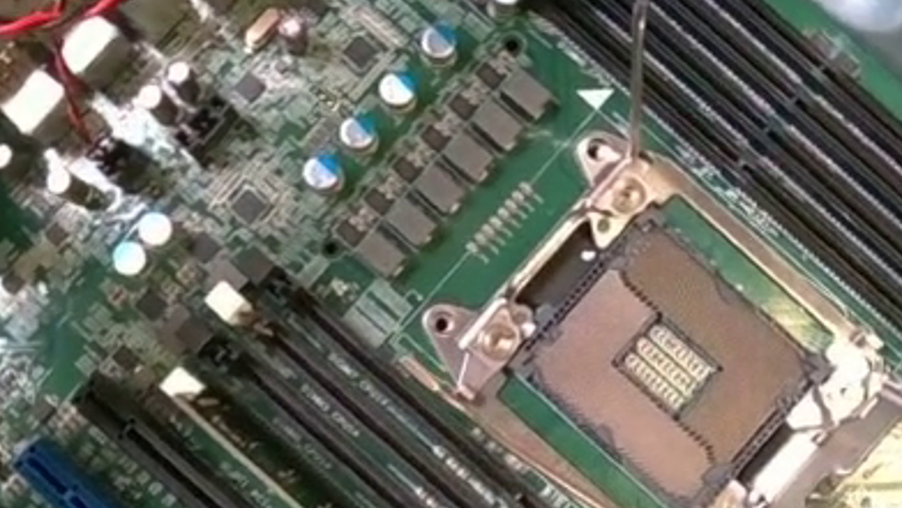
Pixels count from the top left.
Say the depth of the open CPU socket. Answer in centimetres. Leave out the unit. -> 22.1
Looking at the open CPU socket, how wide is it? Answer in centimetres. Leave out the unit. -> 5.8
